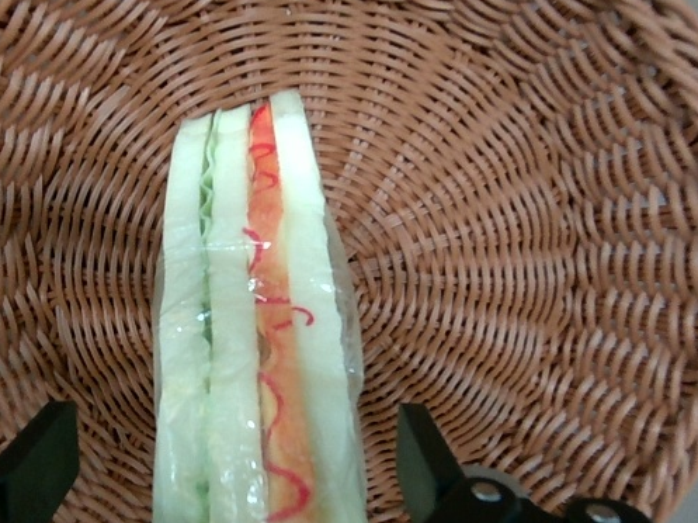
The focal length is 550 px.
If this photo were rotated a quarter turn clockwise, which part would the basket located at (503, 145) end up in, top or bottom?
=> Bottom
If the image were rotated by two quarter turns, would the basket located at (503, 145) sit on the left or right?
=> Left
